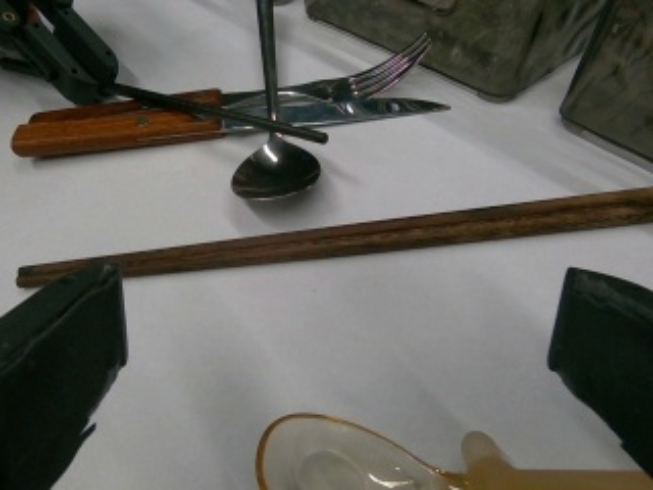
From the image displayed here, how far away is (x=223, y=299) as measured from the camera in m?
0.15

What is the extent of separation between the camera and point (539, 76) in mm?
218

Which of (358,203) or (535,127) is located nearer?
(358,203)

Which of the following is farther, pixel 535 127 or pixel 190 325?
pixel 535 127

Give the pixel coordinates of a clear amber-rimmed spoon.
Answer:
(339, 460)

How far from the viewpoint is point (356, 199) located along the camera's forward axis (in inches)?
6.99

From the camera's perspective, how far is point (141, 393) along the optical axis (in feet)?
0.42

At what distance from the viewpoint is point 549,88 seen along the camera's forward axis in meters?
0.22

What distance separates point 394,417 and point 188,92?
0.18 metres

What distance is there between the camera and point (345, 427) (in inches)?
4.67

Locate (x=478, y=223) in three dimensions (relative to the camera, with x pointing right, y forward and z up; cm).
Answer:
(5.4, 16.2, 0.8)

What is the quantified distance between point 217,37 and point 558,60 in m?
0.19

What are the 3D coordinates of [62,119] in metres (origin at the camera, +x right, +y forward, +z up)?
(-0.130, 0.207, 0.062)

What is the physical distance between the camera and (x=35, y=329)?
0.06 m

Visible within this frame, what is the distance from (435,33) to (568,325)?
177 mm

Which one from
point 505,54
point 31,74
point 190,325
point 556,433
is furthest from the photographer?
point 31,74

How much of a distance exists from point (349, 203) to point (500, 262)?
0.192 feet

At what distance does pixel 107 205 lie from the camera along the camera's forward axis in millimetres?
182
